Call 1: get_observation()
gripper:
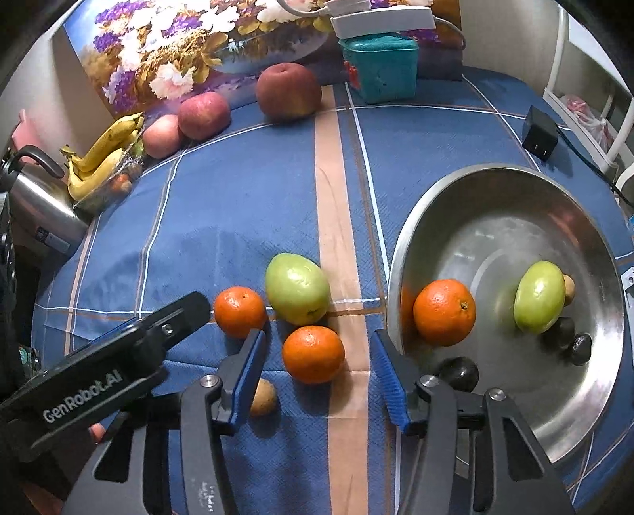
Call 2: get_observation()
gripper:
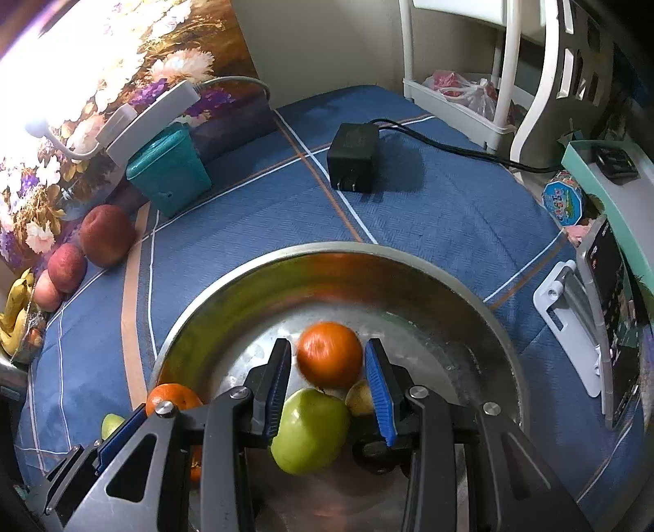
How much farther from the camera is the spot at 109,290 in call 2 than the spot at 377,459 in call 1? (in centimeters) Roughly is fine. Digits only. 9
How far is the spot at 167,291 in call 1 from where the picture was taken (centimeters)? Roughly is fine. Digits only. 20
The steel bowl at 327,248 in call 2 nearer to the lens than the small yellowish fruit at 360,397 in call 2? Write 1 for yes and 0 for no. 0
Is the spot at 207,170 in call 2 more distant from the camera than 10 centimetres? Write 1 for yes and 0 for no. 1
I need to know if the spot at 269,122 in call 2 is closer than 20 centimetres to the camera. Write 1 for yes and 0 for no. 0
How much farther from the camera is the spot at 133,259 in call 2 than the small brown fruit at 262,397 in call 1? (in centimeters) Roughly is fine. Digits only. 9
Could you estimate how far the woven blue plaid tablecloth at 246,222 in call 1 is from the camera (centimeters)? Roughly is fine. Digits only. 20
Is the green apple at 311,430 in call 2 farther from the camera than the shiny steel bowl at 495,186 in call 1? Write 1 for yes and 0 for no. 0
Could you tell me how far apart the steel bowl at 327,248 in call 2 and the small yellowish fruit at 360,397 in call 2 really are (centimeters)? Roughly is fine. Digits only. 9
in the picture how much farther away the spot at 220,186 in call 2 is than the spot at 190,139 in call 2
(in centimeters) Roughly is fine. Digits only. 5
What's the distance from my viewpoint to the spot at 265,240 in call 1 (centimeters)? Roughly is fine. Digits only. 19
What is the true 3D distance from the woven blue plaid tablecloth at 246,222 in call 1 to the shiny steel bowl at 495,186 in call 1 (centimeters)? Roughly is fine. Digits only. 21
